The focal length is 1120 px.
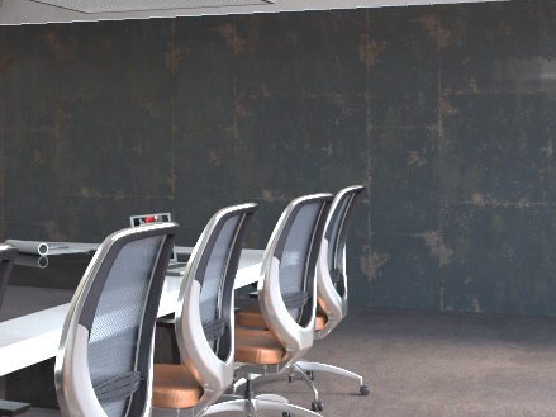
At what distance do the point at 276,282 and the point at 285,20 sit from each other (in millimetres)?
5095

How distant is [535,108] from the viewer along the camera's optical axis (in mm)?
9262

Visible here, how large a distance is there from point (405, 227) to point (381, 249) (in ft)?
0.91

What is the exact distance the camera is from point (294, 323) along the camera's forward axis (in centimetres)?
521

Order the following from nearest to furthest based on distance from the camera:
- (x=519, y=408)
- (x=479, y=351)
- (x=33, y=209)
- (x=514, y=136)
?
1. (x=519, y=408)
2. (x=479, y=351)
3. (x=514, y=136)
4. (x=33, y=209)

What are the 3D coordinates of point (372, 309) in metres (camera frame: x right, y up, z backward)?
(0.77, -0.83, -9.55)

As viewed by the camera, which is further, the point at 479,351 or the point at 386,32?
the point at 386,32

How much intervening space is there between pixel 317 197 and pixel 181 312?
1135 millimetres

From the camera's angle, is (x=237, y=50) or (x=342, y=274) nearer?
(x=342, y=274)

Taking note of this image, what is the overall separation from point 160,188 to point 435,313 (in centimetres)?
270

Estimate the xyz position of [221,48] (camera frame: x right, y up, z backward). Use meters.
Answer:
(-0.51, 1.43, -10.02)

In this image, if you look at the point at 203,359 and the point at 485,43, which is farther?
the point at 485,43

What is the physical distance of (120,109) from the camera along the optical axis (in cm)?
1034

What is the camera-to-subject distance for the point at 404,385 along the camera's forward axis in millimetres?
6657

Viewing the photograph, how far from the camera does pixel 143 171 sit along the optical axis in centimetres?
1030

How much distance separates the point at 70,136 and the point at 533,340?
4663 mm

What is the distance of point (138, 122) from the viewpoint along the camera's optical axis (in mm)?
10296

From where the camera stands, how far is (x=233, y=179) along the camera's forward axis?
33.0ft

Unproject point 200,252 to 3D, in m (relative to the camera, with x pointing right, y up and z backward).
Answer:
(-0.29, -0.17, -4.23)

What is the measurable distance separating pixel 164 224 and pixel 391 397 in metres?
3.34

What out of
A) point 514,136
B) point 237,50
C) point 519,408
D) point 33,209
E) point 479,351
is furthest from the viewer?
point 33,209

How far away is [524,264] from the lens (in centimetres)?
937

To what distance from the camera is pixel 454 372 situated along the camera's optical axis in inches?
279
